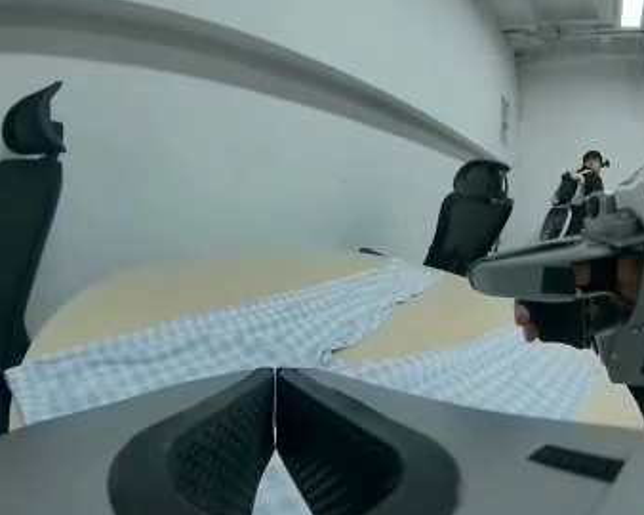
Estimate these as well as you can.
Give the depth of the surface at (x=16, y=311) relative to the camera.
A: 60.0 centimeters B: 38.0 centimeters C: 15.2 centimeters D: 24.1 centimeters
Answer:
B
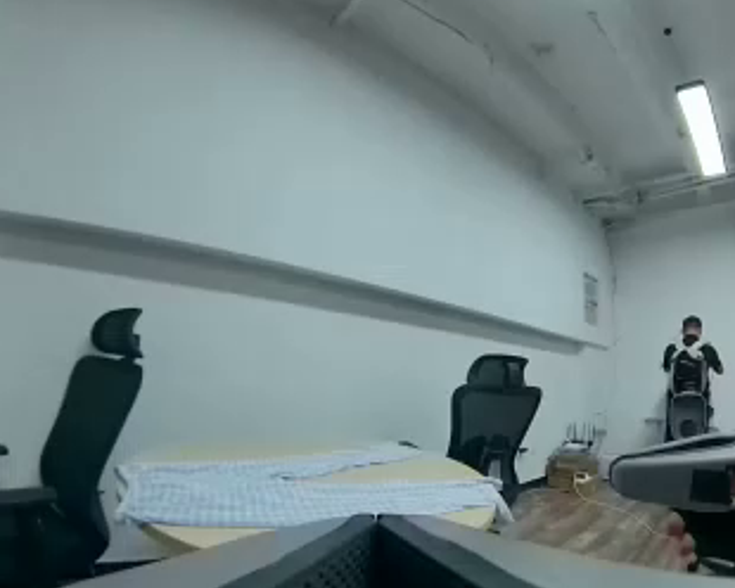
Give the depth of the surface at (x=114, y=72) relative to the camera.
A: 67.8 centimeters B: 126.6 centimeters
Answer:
B
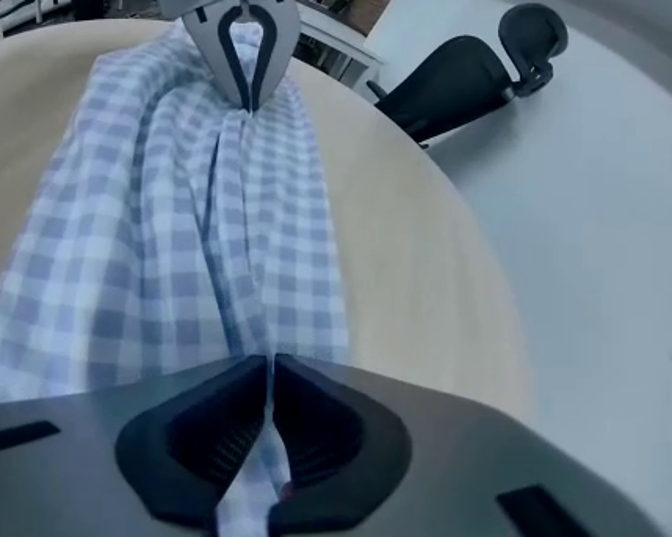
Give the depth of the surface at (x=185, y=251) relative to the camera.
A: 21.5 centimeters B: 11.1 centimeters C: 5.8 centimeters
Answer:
B
